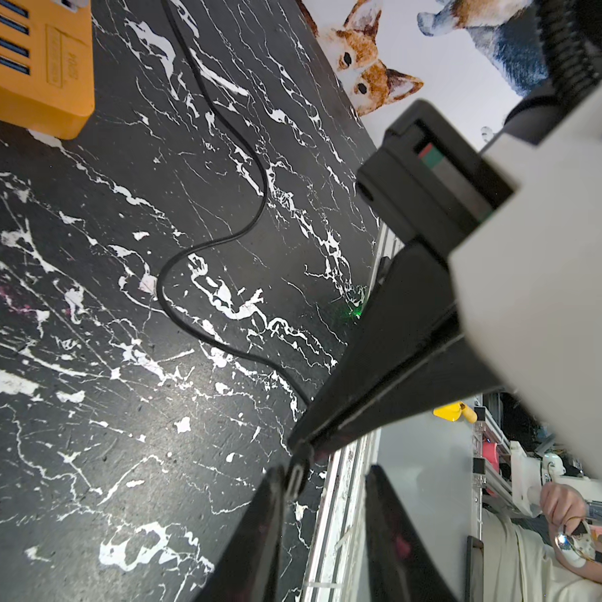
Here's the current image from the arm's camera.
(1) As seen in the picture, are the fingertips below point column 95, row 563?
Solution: No.
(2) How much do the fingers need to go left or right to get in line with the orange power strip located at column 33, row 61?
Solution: 16.1 cm to the left to line up with the orange power strip located at column 33, row 61.
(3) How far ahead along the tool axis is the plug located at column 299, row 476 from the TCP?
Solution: Approx. 1.1 cm.
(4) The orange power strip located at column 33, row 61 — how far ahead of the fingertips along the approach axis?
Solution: Still 15.5 cm.
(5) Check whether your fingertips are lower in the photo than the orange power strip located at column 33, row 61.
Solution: Yes.
